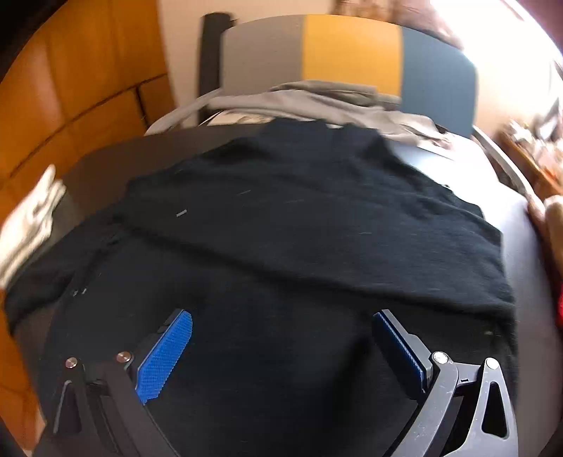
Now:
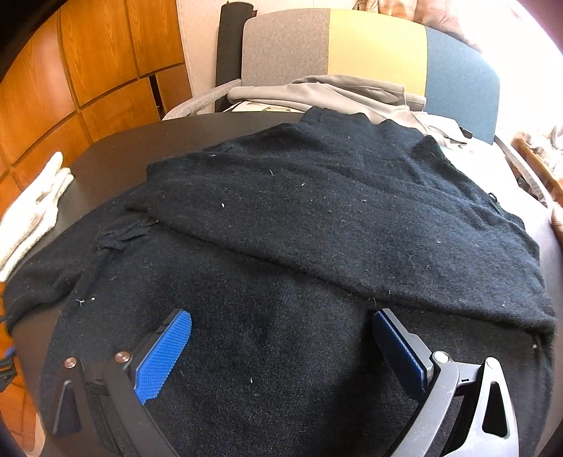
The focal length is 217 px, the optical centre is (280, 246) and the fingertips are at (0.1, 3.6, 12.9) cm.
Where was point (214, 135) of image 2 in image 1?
[186, 151]
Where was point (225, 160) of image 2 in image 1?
[188, 175]
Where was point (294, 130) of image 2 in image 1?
[250, 143]
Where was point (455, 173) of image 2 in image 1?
[405, 169]
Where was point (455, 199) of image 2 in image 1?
[399, 193]
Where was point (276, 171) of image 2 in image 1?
[230, 181]
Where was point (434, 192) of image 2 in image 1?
[373, 188]
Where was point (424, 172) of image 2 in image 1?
[371, 170]
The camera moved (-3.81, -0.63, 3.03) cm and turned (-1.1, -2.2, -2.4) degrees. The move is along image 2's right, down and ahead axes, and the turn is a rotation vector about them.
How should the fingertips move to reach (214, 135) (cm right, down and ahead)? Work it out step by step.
Match in image 1: (186, 151)
Lens distortion: too large to triangulate
Estimated depth ≈ 27.6 cm
Right of the camera ≈ -9.6 cm
Down from the camera ≈ -16.2 cm
Offset = (right, down, depth) - fingertips = (-9.6, -16.2, 27.6) - (0.1, 3.6, 12.9) = (-9.7, -19.8, 14.7) cm
Would the fingertips close on that exact spot? no
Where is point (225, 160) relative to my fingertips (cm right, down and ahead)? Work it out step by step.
Match in image 1: (188, 175)
Lens distortion: too large to triangulate
Estimated depth ≈ 19.6 cm
Right of the camera ≈ -5.4 cm
Down from the camera ≈ -8.4 cm
Offset = (right, down, depth) - fingertips = (-5.4, -8.4, 19.6) - (0.1, 3.6, 12.9) = (-5.5, -12.0, 6.7) cm
Would the fingertips close on that exact spot? no
